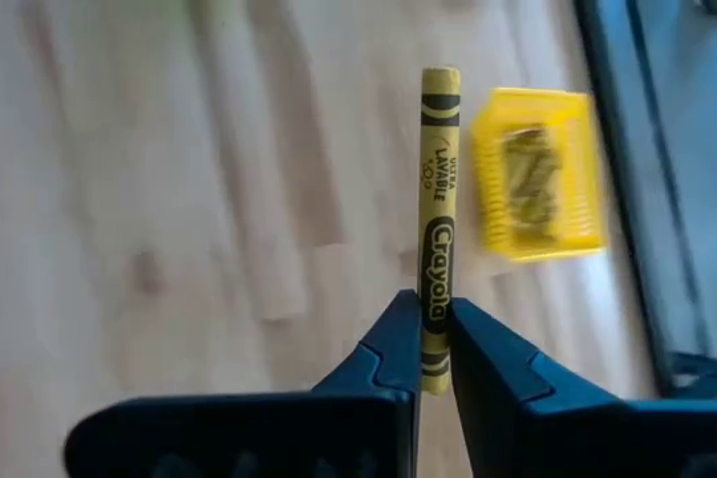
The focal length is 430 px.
What would the yellow crayon measure tip to tip, in mm? Leave out the unit. 74
Estimate the camera's range to the yellow crayon. Report lengths in mm. Leave out the unit. 87
